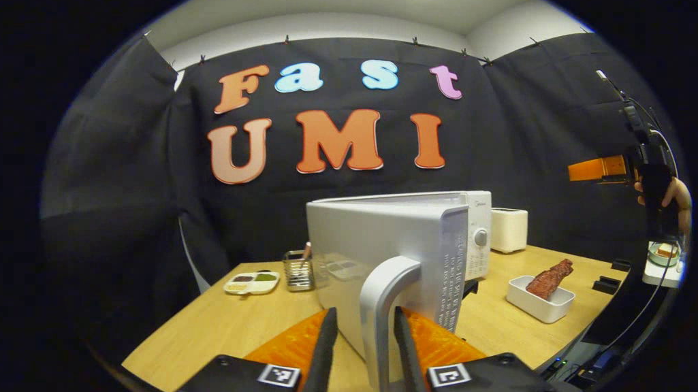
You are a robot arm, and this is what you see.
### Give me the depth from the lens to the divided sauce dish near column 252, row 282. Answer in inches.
~22 in.

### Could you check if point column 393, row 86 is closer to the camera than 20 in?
No.

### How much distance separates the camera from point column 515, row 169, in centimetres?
~84 cm.

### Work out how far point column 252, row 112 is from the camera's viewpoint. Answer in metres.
~0.90 m.

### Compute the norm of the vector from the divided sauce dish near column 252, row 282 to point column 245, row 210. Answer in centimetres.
~45 cm.

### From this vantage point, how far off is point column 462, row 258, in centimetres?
~12 cm.

